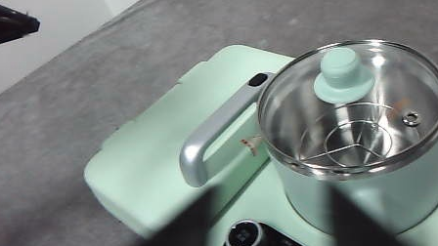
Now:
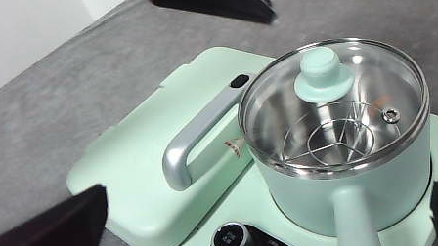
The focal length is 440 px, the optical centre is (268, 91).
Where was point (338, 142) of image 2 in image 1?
[355, 143]
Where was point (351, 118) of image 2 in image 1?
[369, 120]
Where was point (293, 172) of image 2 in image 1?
[310, 172]
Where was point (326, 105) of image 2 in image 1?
[344, 106]
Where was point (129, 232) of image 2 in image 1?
[144, 226]
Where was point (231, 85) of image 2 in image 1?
[249, 83]
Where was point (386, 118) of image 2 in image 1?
[406, 121]
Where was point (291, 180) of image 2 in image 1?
[308, 180]
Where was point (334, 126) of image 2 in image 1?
[352, 127]
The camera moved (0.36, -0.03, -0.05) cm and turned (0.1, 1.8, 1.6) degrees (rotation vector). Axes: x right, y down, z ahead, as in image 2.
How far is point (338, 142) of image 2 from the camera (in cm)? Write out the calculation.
Same point in image 1: (355, 143)
Lens distortion: small
With the camera's turn undone = (355, 143) rotated by (-0.1, -1.8, -1.6) degrees = (342, 141)
Parallax in x = 342 − 338 = 4 px, too small to triangulate
Depth by eye ≈ 37.3 cm
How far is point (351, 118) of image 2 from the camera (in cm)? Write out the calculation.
Same point in image 1: (369, 120)
Lens distortion: small
With the camera's turn undone = (369, 120) rotated by (-0.1, -1.8, -1.6) degrees = (355, 118)
Parallax in x = 355 − 351 = 4 px, too small to triangulate
Depth by eye ≈ 37.5 cm
